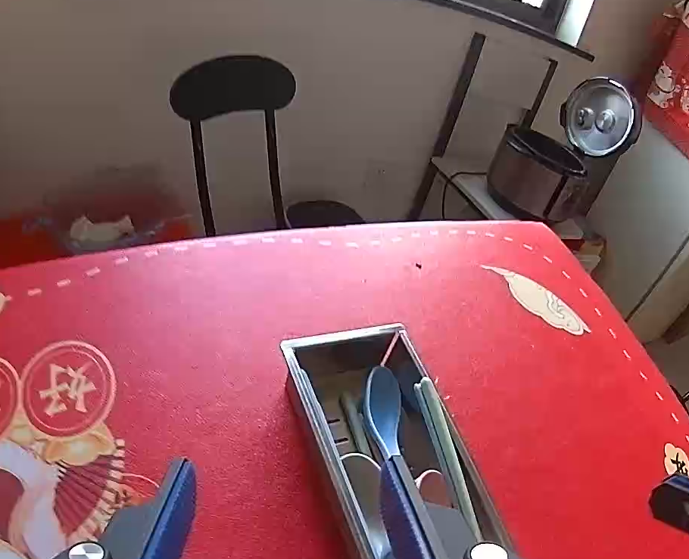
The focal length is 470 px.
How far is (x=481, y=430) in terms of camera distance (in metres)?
0.341

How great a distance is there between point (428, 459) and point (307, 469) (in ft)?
0.269

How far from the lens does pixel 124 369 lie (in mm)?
303

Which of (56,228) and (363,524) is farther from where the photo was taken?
(56,228)

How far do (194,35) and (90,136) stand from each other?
33.1 cm

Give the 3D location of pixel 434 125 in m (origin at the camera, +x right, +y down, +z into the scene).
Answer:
(0.280, -0.472, 1.351)

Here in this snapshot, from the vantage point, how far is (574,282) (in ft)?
1.757

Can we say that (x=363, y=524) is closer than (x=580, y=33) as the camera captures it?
Yes

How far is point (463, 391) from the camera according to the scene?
366mm

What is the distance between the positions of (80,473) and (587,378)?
449 mm

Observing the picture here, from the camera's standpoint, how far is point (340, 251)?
0.457 meters

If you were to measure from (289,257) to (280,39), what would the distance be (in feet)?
2.553

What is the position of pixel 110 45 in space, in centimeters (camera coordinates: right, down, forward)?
(-46.8, -51.9, 81.4)

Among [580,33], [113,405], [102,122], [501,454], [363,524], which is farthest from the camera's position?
[580,33]

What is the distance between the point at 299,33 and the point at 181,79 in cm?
41.0

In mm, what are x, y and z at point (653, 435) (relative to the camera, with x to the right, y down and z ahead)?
(326, 143, 386)

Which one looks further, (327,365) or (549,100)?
(549,100)

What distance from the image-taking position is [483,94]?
1327mm

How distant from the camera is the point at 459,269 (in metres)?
0.485

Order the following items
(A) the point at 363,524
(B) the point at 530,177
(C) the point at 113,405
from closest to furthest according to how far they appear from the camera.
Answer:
(A) the point at 363,524 → (C) the point at 113,405 → (B) the point at 530,177

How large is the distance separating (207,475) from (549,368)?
32.2cm

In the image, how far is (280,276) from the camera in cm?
41.0

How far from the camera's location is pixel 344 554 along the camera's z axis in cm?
24.7
